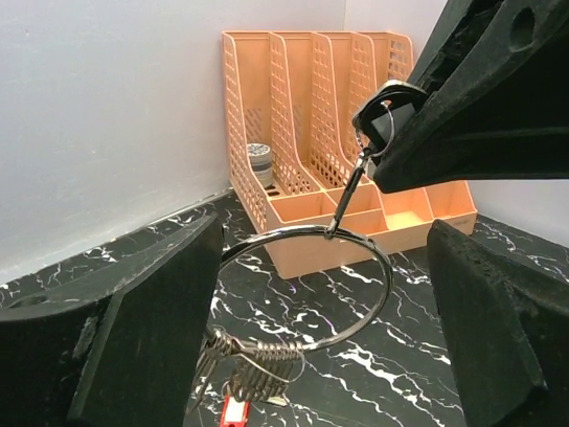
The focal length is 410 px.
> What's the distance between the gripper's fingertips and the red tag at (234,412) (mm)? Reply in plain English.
I estimate 298 mm.
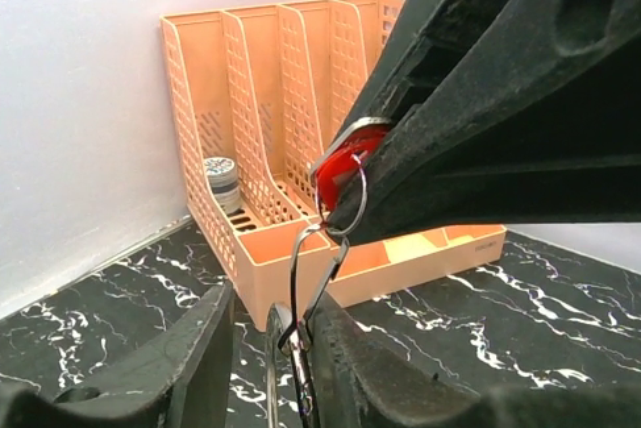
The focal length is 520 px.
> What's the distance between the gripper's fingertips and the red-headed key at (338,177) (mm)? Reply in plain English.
I estimate 49 mm.
